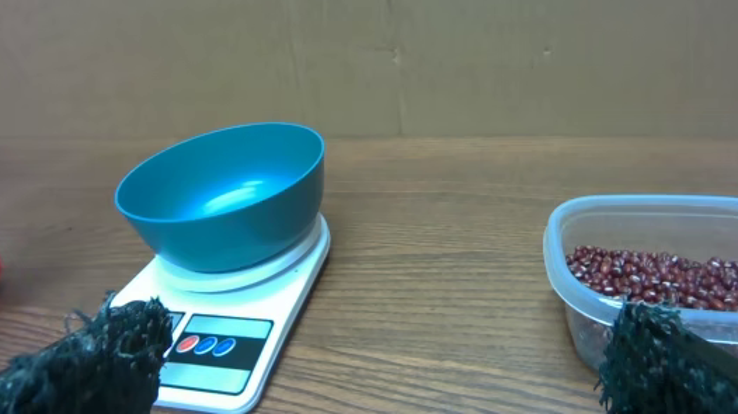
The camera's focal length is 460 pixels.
Prompt: If the left half of the photo were blacked out, could you still see the blue bowl at (220, 198)?
Response: No.

Prompt: If this picture were projected onto a translucent screen, which side would the white kitchen scale at (236, 309) be on for someone watching from behind it: right or left?
Response: Right.

